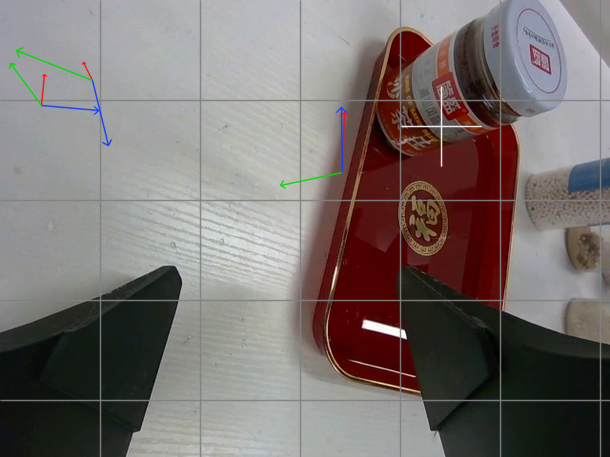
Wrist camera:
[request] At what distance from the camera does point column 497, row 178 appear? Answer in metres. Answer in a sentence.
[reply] The camera sees point column 497, row 178 at a depth of 0.325 m.
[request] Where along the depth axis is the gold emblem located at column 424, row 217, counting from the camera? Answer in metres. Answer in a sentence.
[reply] The camera depth at the gold emblem located at column 424, row 217 is 0.275 m.
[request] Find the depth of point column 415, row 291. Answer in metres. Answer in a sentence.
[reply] The range from the camera to point column 415, row 291 is 0.124 m.
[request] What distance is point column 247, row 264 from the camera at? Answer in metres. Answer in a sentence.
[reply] The estimated depth of point column 247, row 264 from the camera is 0.196 m.
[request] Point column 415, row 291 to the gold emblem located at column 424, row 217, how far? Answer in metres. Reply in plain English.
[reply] Straight-line distance, point column 415, row 291 to the gold emblem located at column 424, row 217: 0.164 m.
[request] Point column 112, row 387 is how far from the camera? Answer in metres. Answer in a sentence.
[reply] From where the picture was taken, point column 112, row 387 is about 0.101 m away.
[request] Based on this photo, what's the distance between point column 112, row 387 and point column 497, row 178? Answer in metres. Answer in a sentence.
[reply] The distance from point column 112, row 387 to point column 497, row 178 is 0.331 m.
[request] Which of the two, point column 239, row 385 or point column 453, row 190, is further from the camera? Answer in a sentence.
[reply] Between point column 239, row 385 and point column 453, row 190, the more distant from the lens is point column 453, row 190.
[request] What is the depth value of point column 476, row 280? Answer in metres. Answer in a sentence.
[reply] Measured from the camera, point column 476, row 280 is 0.301 m away.
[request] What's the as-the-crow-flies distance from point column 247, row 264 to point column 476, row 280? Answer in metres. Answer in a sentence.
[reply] A string stretched from point column 247, row 264 to point column 476, row 280 would measure 0.203 m.
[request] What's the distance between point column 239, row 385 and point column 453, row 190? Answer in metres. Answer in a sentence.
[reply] Between point column 239, row 385 and point column 453, row 190, the distance is 0.221 m.
